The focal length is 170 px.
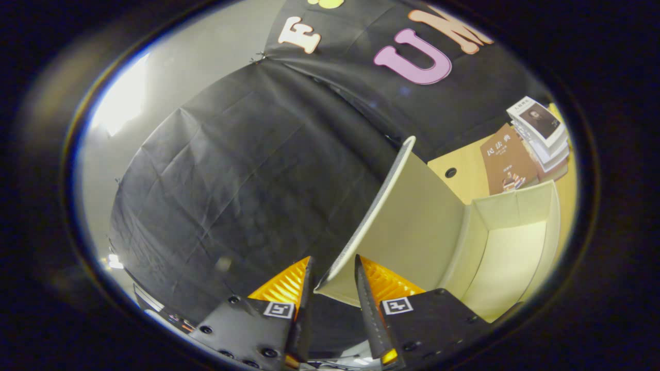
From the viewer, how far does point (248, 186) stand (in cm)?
62.9

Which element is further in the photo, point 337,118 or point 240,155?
point 337,118

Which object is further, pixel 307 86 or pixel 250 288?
pixel 307 86

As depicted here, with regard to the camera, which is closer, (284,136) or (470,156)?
(470,156)

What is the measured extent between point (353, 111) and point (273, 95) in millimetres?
452

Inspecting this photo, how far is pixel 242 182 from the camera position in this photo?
24.56 inches

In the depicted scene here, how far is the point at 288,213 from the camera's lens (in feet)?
2.159

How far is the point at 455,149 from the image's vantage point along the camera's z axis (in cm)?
72.9

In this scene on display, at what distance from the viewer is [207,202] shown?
22.26 inches

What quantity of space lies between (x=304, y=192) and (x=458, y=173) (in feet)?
2.093

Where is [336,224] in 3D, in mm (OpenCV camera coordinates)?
(9, 157, 708)

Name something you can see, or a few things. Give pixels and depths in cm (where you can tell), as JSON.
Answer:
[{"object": "storage box", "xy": [508, 257]}, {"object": "table", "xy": [466, 178], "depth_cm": 48.1}]

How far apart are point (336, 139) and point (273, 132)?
30.1 cm

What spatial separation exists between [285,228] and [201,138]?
633 millimetres

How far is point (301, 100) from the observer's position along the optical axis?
0.751 meters

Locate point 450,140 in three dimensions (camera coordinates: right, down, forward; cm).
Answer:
(62.1, -31.5, 71.0)

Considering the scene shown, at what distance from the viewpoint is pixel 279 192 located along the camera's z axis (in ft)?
2.171

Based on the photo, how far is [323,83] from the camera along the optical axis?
786 mm
